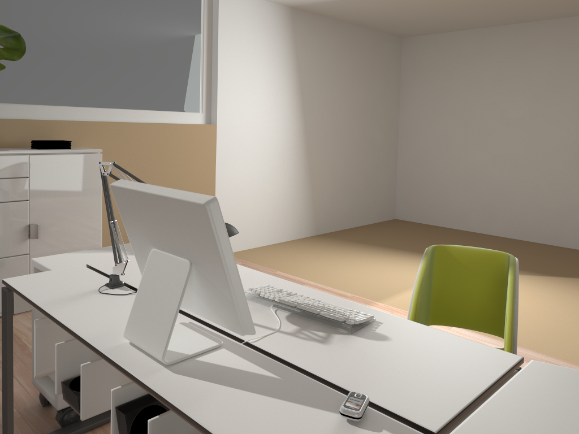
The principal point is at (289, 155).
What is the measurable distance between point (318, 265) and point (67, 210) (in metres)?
2.30

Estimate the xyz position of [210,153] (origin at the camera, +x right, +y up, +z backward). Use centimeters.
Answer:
(-77, 2, -484)

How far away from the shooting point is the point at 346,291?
3961mm

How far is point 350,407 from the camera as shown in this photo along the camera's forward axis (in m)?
1.02

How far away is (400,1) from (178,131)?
264cm

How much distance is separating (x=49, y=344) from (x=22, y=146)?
2.40 meters

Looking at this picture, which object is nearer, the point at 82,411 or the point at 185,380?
the point at 185,380

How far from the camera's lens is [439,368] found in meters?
1.25

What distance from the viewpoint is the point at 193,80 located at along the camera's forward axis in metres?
4.79

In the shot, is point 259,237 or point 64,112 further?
point 259,237

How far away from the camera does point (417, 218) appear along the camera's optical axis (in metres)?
7.06

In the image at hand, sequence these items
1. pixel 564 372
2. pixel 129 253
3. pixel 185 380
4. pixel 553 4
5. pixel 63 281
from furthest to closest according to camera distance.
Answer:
pixel 553 4, pixel 129 253, pixel 63 281, pixel 564 372, pixel 185 380

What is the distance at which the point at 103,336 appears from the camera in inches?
54.6

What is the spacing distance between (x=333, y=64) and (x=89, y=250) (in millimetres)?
4298

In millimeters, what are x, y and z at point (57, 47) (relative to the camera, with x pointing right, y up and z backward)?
(-1804, 844, -3877)

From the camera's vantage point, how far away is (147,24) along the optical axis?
174 inches

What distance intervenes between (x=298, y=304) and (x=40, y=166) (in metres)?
2.49

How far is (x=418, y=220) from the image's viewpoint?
7.05 meters

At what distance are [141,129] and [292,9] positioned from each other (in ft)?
7.52

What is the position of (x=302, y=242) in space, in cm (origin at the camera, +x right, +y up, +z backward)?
(14, -99, -564)

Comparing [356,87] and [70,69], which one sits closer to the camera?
[70,69]

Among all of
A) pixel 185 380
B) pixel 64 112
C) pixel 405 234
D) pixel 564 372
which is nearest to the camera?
pixel 185 380

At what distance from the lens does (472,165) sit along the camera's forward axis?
6.47 meters
